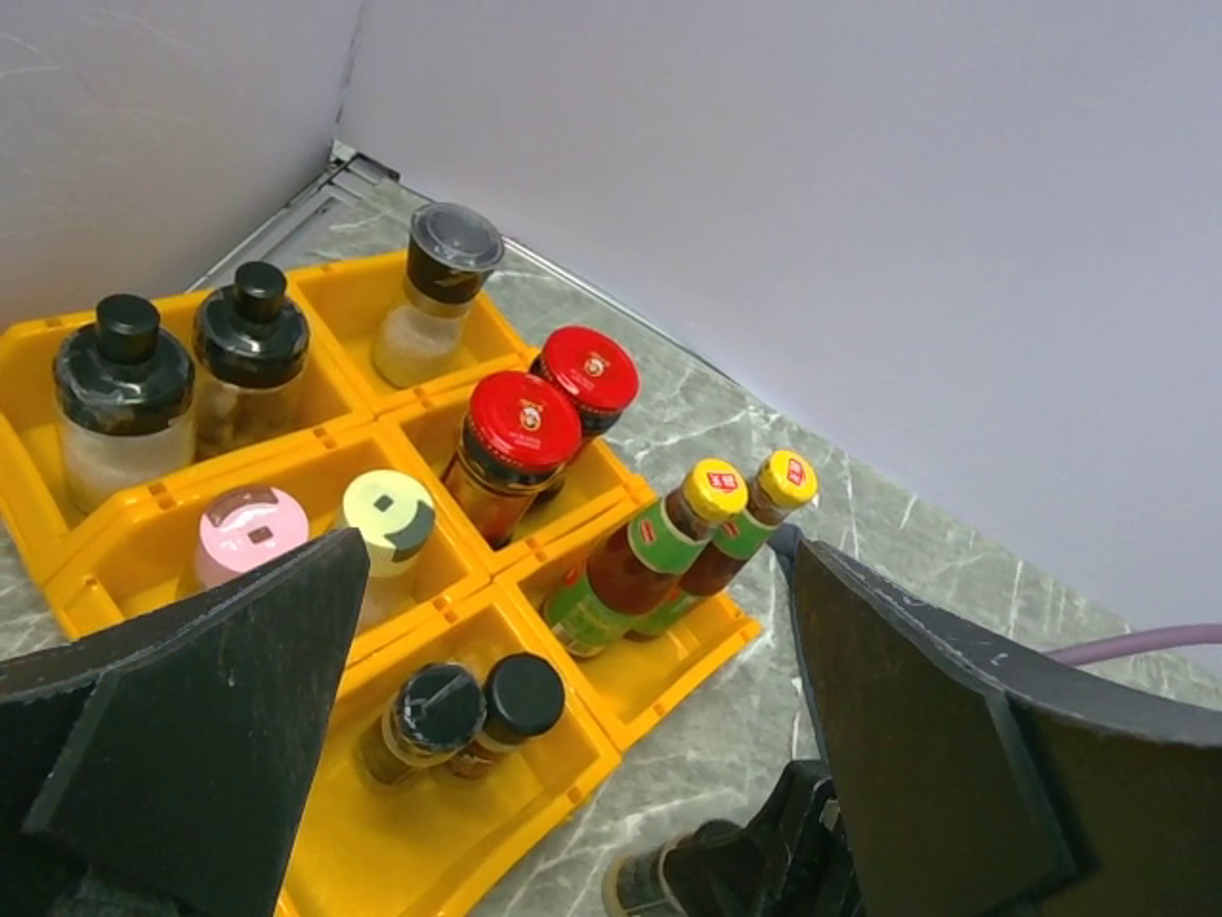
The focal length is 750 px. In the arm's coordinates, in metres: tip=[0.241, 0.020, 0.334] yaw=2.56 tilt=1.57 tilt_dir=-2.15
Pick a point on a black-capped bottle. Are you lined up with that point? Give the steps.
Black-capped bottle: pixel (125, 377)
Where the gripper would land if it went straight down: (303, 859)
Offset right in the picture ≈ -0.144 m
Offset up in the picture ≈ 0.163 m
Picture right, in the arm's axes = (cos(yaw), sin(yaw)) = (cos(2.56), sin(2.56)) = (-0.836, 0.549)
Picture up, in the arm's axes = (-sin(yaw), cos(yaw)) = (-0.549, -0.836)
Move = offset right · picture right + offset up · picture up = -0.144 · (-0.836, 0.549) + 0.163 · (-0.549, -0.836) = (0.031, -0.215) m
Target = tip + move = (0.241, 0.020) + (0.031, -0.215) = (0.272, -0.195) m
Distance to move = √(0.031² + (-0.215)²) = 0.217 m
Lined up (within 0.02 m)? 0.217 ≥ 0.02, so no
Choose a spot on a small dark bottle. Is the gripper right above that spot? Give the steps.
Small dark bottle: pixel (524, 688)
Where the gripper would land if it went straight down: (303, 859)
Offset right in the picture ≈ 0.068 m
Offset up in the picture ≈ 0.064 m
Picture right, in the arm's axes = (cos(yaw), sin(yaw)) = (cos(2.56), sin(2.56)) = (-0.836, 0.549)
Picture up, in the arm's axes = (-sin(yaw), cos(yaw)) = (-0.549, -0.836)
Move = offset right · picture right + offset up · picture up = 0.068 · (-0.836, 0.549) + 0.064 · (-0.549, -0.836) = (-0.092, -0.016) m
Target = tip + move = (0.241, 0.020) + (-0.092, -0.016) = (0.149, 0.004) m
Distance to move = √((-0.092)² + (-0.016)²) = 0.093 m
Lined up (within 0.02 m)? 0.093 ≥ 0.02, so no
